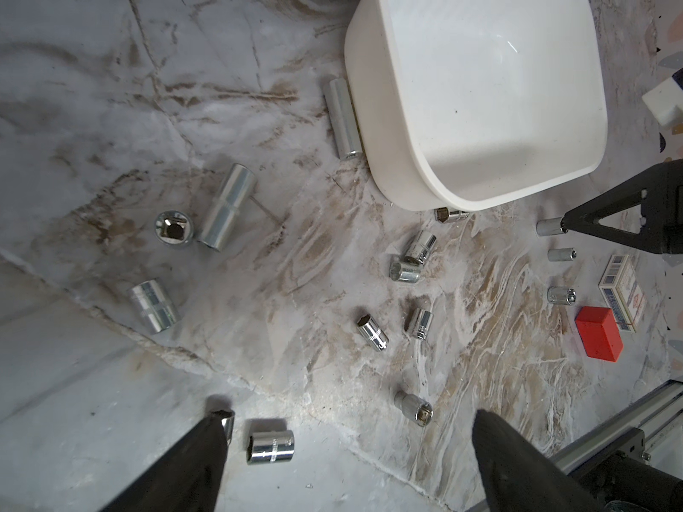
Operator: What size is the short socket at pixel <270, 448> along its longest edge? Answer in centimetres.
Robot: About 2.8 cm.
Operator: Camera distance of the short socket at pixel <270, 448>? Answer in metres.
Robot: About 0.170 m.
